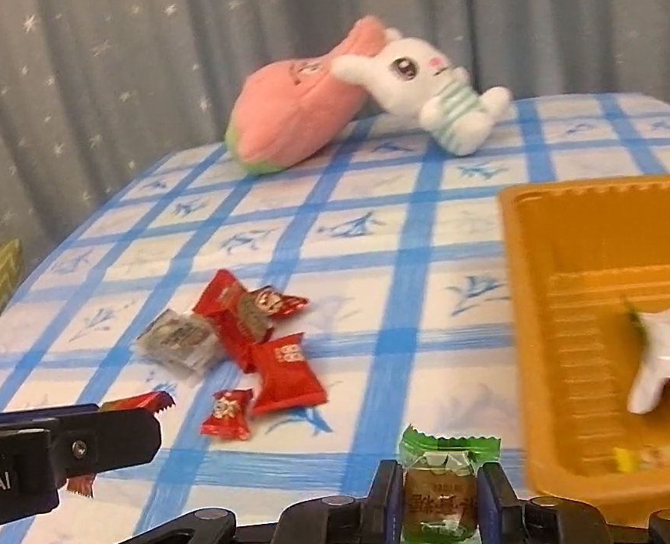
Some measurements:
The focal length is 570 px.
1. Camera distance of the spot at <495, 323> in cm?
About 38.1 cm.
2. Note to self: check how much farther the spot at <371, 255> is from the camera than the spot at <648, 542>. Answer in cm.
About 42.2 cm.
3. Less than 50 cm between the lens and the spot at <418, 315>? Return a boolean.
True
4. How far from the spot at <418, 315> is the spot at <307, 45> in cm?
About 68.1 cm.
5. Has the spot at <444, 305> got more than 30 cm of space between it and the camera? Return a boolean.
True
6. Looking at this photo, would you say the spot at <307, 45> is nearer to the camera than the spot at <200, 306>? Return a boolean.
False
